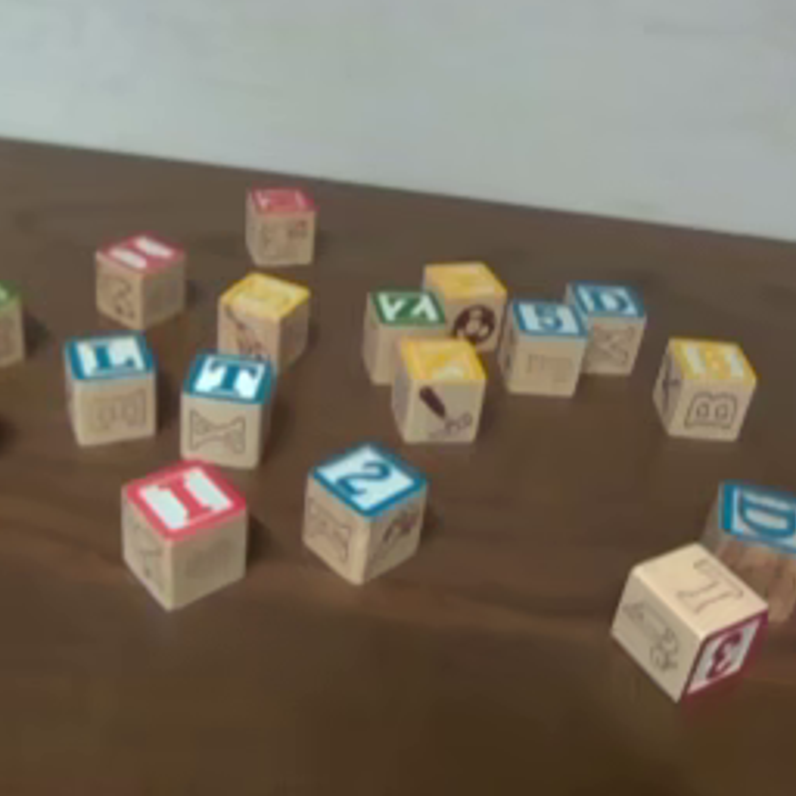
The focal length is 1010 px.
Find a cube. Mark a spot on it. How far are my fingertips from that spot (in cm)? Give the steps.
Where the fingertips would meet: pixel (333, 708), depth ≈ 9.5 cm
Cube: pixel (181, 502), depth ≈ 31.7 cm
Ahead = object depth - fingertip depth = 31.7 - 9.5 = 22.2 cm
Right of the fingertips ≈ -4.8 cm
Down from the fingertips ≈ 1.7 cm
Total distance = sqrt(ahead^2 + right^2 + down^2) = sqrt(22.2^2 + (-4.8)^2 + 1.7^2) = 22.8 cm
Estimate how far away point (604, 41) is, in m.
0.565
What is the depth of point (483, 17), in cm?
56.6
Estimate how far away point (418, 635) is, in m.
0.319
